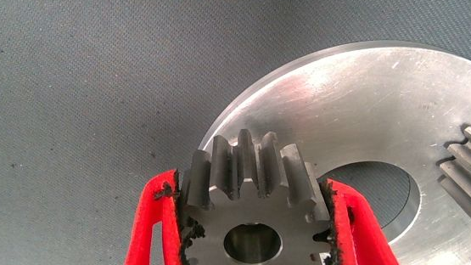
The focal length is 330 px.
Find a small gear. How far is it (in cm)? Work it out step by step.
Position in the image: (255, 200)
Edge pixels: (182, 212), (328, 212)
Span in the image = 328 - 182 = 146 px
Real span ~ 3.6 cm
Depth = focal length * real span / span in the image = 330 * 3.6 / 146 = 8.1 cm
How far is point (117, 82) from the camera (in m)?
0.117
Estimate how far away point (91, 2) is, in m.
0.105
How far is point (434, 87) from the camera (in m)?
0.111
